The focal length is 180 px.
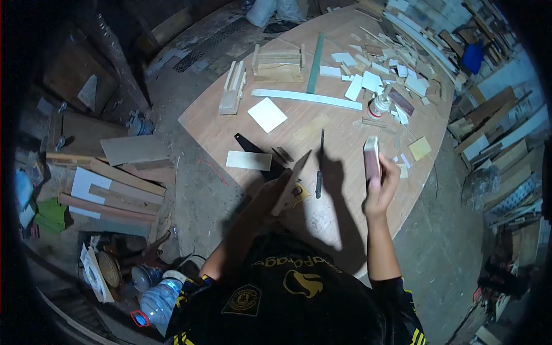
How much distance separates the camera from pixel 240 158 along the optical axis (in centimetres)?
75.0

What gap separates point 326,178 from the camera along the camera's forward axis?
2.433ft

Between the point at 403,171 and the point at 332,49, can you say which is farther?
the point at 332,49

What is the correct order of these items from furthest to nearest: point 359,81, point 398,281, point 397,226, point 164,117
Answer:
point 164,117, point 359,81, point 397,226, point 398,281

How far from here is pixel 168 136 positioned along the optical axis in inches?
61.31

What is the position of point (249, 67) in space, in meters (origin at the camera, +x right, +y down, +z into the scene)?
(-0.199, -0.603, 0.815)

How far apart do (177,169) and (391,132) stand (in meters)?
1.77

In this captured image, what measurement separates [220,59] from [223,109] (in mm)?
1615

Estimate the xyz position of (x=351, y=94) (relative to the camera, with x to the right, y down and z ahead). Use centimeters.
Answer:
(33.6, -42.7, 78.3)

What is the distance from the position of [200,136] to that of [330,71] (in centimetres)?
75.5

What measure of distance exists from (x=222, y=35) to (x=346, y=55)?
2096 mm

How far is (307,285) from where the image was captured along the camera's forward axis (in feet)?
0.90

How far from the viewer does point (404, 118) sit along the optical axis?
2.542 feet

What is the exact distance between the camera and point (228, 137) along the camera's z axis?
2.504ft

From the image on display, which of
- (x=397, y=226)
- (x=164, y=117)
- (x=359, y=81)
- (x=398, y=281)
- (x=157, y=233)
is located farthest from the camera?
(x=164, y=117)

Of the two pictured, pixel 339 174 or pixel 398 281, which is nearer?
pixel 398 281

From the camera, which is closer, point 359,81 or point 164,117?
point 359,81

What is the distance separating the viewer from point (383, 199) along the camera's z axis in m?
0.29

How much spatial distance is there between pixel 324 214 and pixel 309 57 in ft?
2.81

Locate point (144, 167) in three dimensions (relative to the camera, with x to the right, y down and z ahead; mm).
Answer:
(-1369, -106, 1315)

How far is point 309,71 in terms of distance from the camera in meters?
0.81

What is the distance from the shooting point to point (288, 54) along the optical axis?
2.467 feet

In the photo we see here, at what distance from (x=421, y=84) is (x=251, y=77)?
43.13 inches
